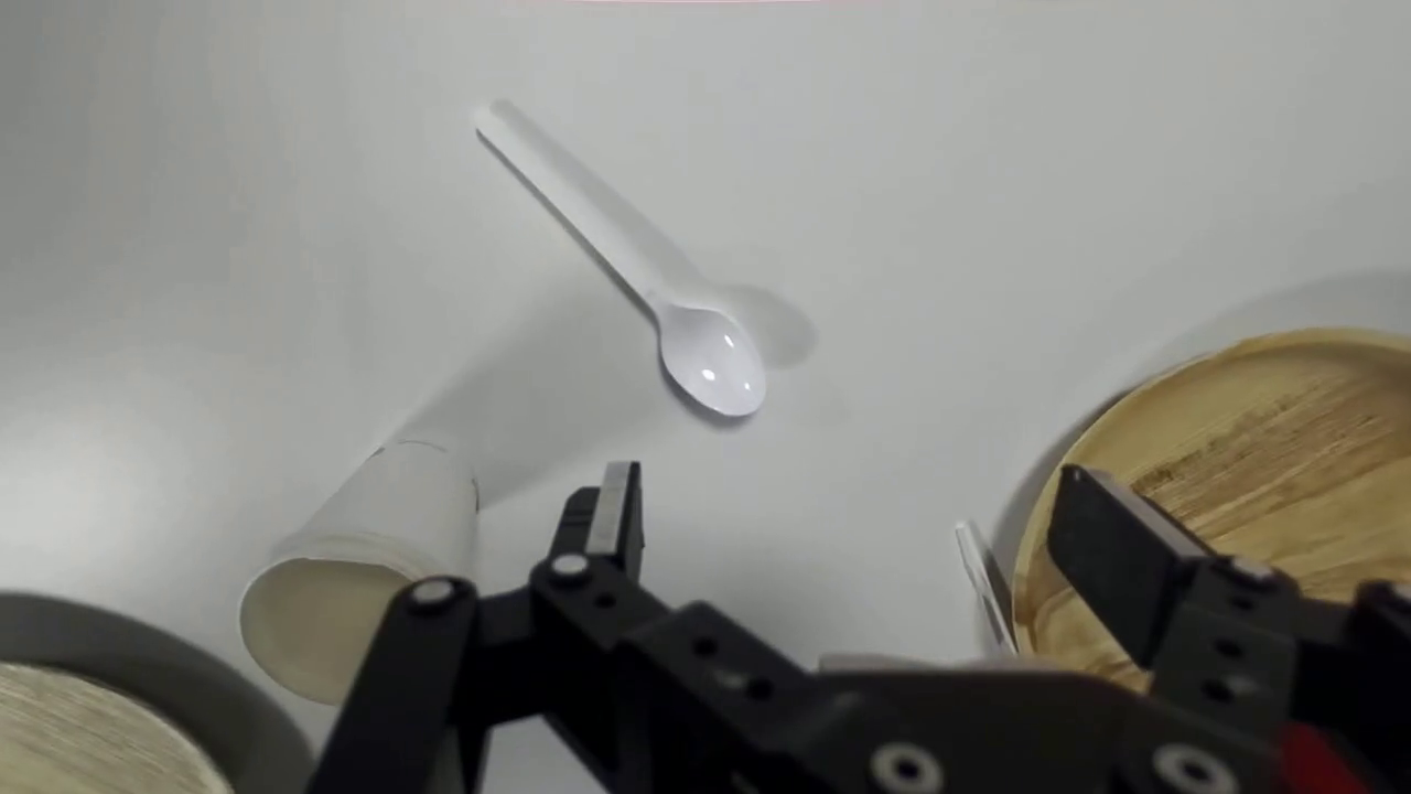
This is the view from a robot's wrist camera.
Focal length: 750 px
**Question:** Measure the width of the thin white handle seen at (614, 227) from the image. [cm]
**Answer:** 2.3 cm.

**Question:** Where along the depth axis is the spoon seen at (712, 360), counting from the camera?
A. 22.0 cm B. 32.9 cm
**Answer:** B. 32.9 cm

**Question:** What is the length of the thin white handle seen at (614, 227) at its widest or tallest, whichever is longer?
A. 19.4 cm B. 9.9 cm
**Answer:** B. 9.9 cm

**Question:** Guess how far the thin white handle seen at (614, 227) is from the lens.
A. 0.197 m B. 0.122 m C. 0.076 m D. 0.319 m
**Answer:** D. 0.319 m

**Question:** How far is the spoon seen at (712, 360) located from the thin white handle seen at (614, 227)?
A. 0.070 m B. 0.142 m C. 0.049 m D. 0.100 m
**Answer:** A. 0.070 m

